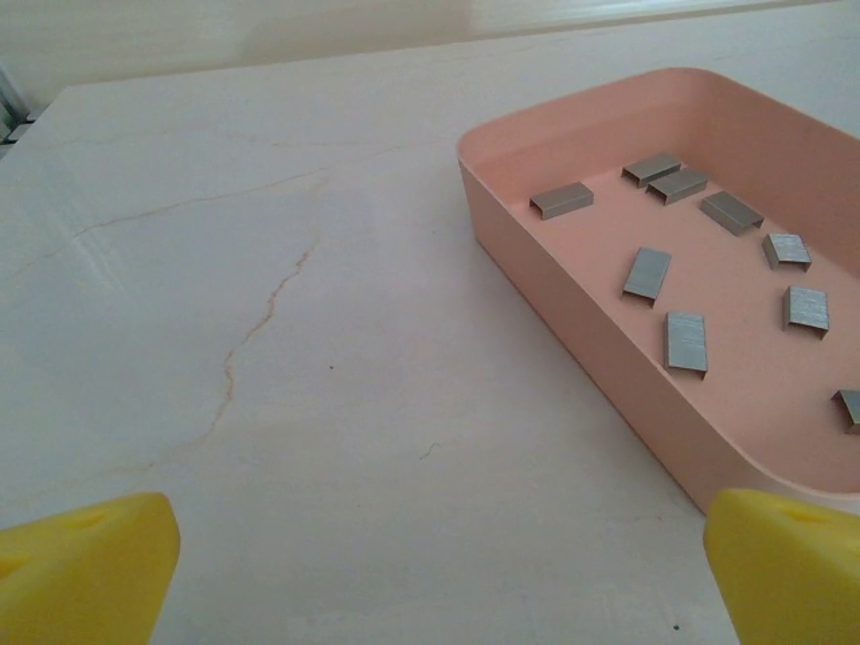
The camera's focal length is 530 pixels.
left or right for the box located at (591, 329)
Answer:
Right.
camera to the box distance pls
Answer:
16.3 centimetres.
